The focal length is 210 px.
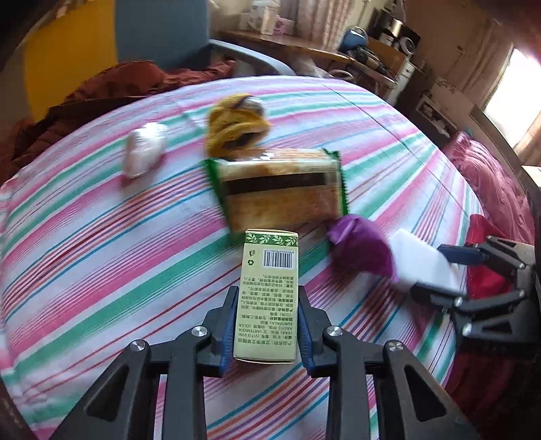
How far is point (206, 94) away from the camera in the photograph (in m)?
0.253

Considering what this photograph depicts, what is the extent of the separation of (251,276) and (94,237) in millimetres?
137

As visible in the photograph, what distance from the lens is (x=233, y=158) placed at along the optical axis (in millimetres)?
172

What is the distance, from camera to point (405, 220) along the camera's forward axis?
0.198m

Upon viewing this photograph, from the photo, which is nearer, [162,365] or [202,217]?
[162,365]

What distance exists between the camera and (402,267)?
0.467 ft

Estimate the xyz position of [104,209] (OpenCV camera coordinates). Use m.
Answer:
(-0.141, -0.024, 0.141)

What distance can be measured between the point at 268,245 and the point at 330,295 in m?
0.067

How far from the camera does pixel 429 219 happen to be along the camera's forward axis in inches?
8.32

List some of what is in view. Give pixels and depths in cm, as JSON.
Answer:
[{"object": "green-and-cream carton", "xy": [268, 298], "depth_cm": 9.6}]

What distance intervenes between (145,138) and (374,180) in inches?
9.74

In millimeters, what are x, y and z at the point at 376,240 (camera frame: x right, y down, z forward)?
(73, 2, 124)

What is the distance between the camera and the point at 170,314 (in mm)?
116

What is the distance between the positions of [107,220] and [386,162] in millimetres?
337

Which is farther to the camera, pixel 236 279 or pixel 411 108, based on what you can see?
pixel 411 108

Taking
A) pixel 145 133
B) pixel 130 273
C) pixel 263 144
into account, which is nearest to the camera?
pixel 130 273

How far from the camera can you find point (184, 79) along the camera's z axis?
31.2 centimetres

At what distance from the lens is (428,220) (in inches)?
8.26
